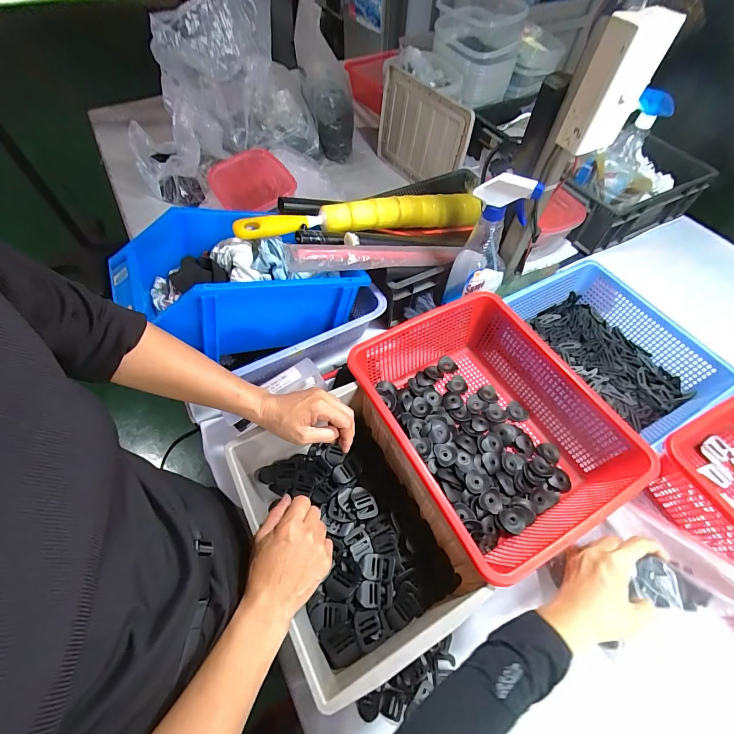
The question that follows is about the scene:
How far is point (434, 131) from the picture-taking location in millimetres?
889

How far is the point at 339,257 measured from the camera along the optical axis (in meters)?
0.525

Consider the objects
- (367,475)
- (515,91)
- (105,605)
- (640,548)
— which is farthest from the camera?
(515,91)

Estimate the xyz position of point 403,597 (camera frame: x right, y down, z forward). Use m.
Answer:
(0.043, 0.272, 0.418)

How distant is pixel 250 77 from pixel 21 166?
1.369m

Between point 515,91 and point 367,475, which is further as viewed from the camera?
point 515,91

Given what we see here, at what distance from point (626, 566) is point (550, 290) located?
0.456 m

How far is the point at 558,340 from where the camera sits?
63.9 centimetres

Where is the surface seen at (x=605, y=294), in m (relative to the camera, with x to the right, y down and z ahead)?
(0.443, -0.133, 0.665)

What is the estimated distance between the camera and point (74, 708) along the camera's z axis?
8.29 inches

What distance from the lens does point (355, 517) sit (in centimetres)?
47.5

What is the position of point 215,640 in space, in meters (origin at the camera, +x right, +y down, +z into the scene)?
(-0.130, 0.235, 0.304)

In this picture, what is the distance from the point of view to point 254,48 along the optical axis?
770mm

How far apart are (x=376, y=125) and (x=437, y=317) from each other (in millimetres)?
958

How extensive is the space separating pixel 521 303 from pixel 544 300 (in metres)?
0.074

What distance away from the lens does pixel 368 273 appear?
0.570 m

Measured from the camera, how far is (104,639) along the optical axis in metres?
0.220

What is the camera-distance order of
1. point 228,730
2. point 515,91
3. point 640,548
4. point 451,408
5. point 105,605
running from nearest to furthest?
point 105,605 → point 228,730 → point 640,548 → point 451,408 → point 515,91

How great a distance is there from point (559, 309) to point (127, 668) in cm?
76.2

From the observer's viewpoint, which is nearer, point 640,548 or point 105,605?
point 105,605

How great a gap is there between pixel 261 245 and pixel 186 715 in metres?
0.547

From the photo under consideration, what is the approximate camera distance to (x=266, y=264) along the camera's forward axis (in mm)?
562

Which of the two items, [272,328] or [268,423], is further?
[272,328]
